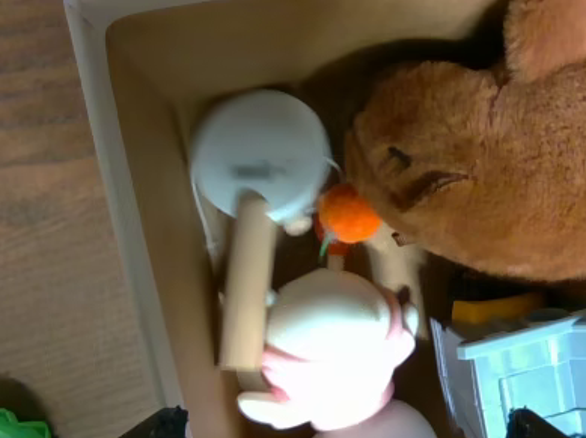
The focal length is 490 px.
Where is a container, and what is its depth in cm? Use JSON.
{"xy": [178, 48], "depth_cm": 12.5}
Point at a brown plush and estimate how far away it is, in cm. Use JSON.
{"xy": [543, 173], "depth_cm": 13.5}
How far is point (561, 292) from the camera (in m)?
0.169
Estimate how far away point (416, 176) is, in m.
0.144
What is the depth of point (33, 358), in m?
0.195
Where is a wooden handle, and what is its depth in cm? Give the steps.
Pixel: (255, 229)
Endpoints: (239, 369), (257, 197)
Span in the image = sqrt((257 - 239)**2 + (369 - 197)**2) = 173 px
Real span ~ 6.2 cm
Distance = focal length * real span / span in the image = 490 * 6.2 / 173 = 17.6 cm
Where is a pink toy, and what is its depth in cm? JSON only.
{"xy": [342, 327], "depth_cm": 16.6}
